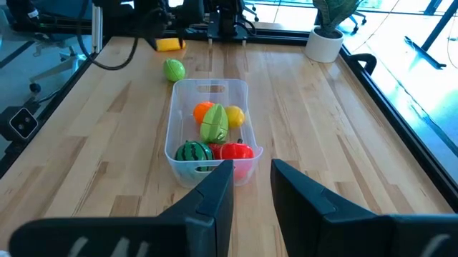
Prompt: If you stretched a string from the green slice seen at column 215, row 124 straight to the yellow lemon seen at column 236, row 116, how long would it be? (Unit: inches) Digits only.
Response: 2.0

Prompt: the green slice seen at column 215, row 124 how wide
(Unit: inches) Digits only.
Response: 1.7

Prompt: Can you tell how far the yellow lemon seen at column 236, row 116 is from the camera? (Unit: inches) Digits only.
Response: 16.4

